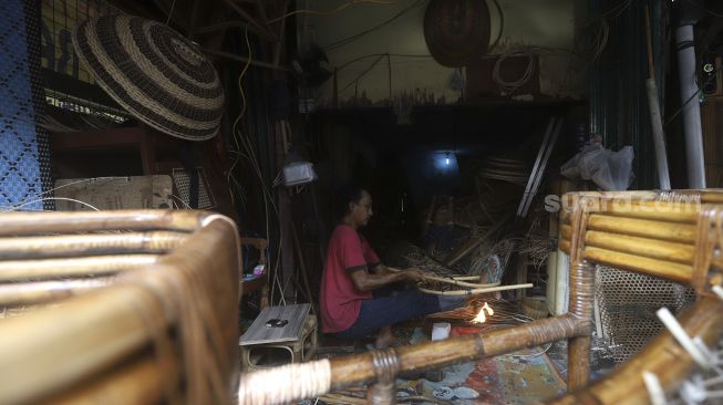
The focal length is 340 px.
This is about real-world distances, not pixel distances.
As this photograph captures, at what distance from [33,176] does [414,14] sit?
183 inches

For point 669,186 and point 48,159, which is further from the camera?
point 669,186

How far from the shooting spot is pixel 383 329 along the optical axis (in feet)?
10.5

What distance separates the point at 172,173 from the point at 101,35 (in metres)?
0.96

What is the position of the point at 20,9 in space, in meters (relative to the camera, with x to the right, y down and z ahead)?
(-2.03, -1.15, 2.05)

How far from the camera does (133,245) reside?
2.41 ft

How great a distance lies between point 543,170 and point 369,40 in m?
3.11

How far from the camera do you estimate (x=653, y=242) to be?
0.88 metres

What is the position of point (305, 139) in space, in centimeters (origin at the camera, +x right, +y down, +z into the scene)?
(-81, -89, 492)

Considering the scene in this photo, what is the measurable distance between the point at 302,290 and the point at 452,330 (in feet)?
6.02

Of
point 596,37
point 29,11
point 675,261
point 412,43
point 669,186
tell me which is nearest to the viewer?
point 675,261

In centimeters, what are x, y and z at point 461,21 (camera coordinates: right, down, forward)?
(135, -246, 467)

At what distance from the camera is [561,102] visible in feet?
15.2

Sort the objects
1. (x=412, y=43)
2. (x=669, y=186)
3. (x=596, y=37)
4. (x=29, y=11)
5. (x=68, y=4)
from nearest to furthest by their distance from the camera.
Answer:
(x=29, y=11), (x=68, y=4), (x=669, y=186), (x=596, y=37), (x=412, y=43)

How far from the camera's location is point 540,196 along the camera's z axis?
5105mm

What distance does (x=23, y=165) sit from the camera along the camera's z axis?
205 cm

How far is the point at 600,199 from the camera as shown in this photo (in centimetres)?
109

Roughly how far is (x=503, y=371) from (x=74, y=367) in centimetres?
319

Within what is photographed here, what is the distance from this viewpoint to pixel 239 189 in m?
4.10

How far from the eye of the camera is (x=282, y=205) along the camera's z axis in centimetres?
399

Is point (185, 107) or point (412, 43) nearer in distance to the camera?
point (185, 107)

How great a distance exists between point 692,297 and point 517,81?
10.6 ft
